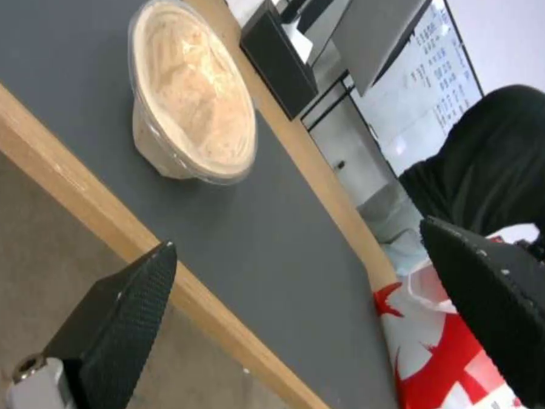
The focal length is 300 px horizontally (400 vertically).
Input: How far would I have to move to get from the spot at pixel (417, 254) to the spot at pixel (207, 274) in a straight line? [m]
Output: Roughly 1.16 m in a straight line.
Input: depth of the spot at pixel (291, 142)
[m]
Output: 0.70 m.
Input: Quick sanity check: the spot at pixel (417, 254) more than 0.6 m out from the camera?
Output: Yes
